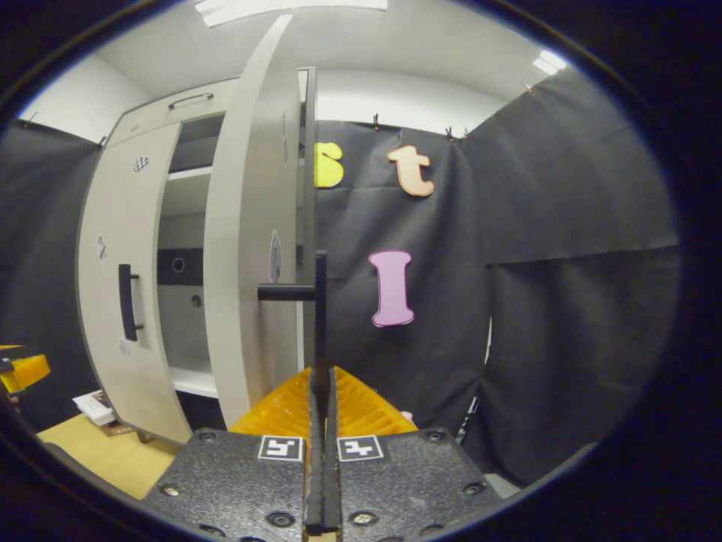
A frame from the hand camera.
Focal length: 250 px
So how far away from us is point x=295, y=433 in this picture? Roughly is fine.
about 0.07 metres

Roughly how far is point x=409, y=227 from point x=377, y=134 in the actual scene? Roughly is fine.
about 0.49 metres

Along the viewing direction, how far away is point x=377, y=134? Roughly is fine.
about 0.89 metres

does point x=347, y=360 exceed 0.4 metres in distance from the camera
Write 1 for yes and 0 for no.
1

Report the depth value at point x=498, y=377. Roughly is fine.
about 0.86 metres

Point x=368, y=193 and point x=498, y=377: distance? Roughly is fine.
about 1.04 metres

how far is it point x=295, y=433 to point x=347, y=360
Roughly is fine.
about 0.83 metres

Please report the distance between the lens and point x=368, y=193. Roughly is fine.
about 0.86 metres

